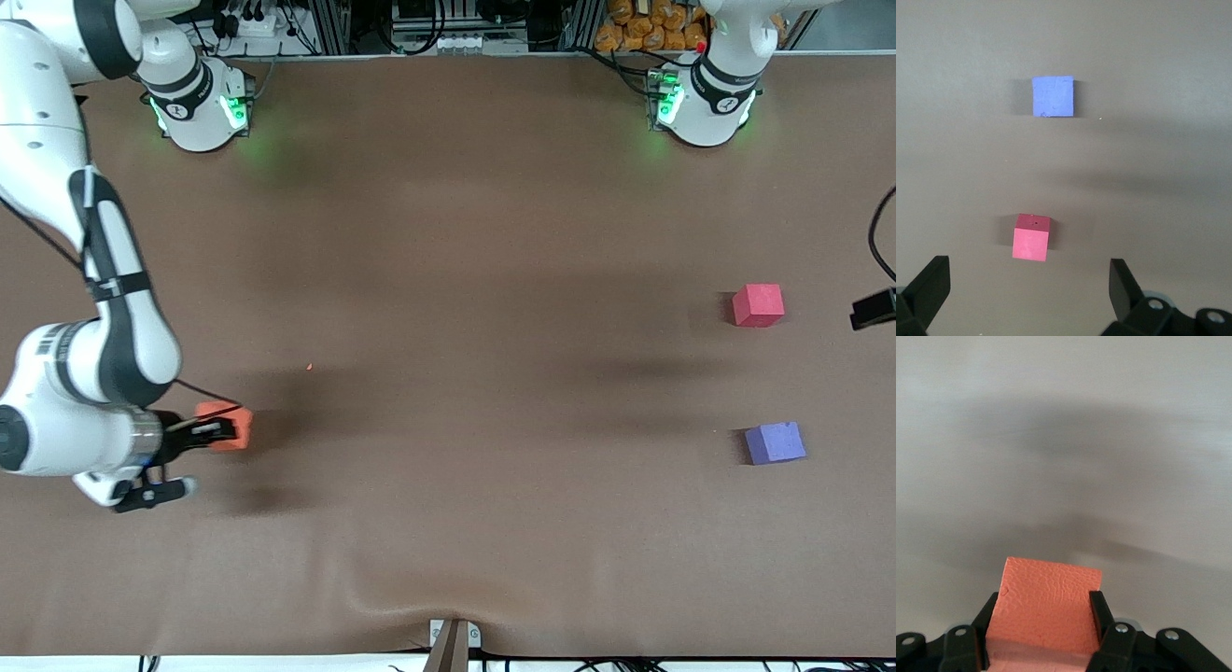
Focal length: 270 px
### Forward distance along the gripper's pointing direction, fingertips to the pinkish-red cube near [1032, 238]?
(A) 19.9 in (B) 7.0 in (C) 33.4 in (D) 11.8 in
D

